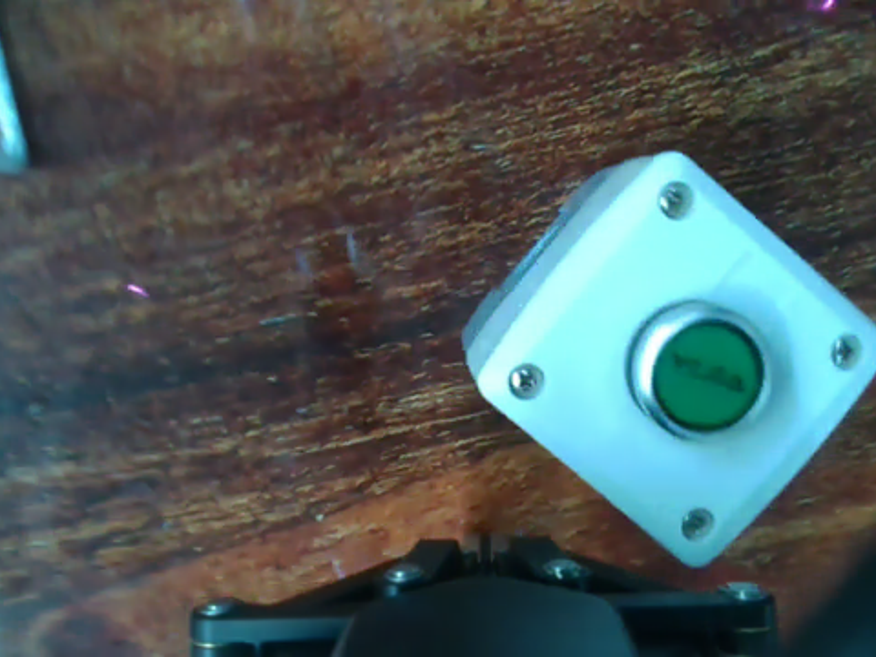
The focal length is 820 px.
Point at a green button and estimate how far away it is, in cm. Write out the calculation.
Location: (709, 365)
Edge pixels: (670, 415), (747, 338)
Apparent size = sqrt((747 - 670)^2 + (415 - 338)^2) = 109 px
Actual size ≈ 2.3 cm
Distance from the camera = focal length * actual size / apparent size = 820 * 2.3 / 109 = 17.3 cm
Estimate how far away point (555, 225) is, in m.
0.246
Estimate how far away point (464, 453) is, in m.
0.259
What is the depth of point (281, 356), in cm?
24.9
